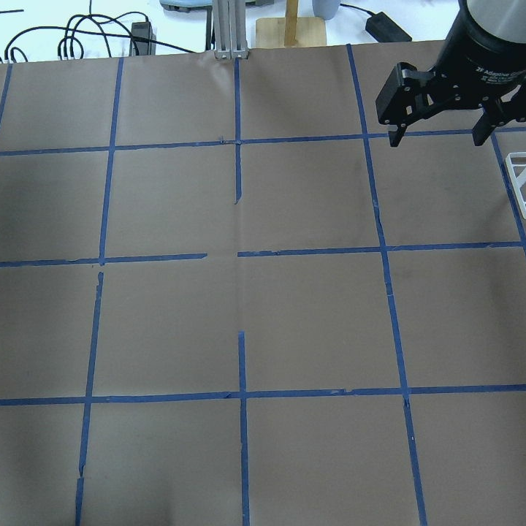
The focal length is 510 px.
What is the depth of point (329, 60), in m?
1.05
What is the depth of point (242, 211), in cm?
91.7
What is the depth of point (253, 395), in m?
0.78
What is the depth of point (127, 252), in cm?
89.9
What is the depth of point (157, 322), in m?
0.84
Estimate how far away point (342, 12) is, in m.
1.21
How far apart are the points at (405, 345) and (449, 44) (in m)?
0.50
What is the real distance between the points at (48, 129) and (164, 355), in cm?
53.2
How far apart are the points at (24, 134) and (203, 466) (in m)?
0.72
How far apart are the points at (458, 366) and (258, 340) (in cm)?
31.1
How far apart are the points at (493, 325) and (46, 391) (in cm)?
71.4
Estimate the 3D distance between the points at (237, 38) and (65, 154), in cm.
41.2
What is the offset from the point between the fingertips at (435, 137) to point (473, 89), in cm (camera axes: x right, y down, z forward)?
-1.7, -1.1, -12.5
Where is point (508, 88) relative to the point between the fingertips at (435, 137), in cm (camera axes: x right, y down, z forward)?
1.0, -1.1, -12.8
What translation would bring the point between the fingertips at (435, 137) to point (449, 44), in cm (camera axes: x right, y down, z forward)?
-4.0, -4.7, -12.9
